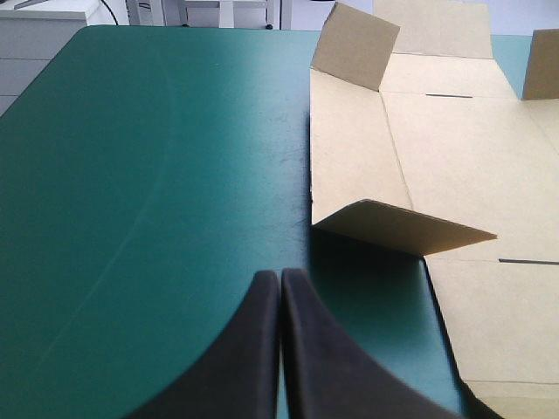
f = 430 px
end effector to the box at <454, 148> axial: 353 millimeters
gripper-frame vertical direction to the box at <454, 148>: down
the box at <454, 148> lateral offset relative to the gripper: 195 millimeters to the right
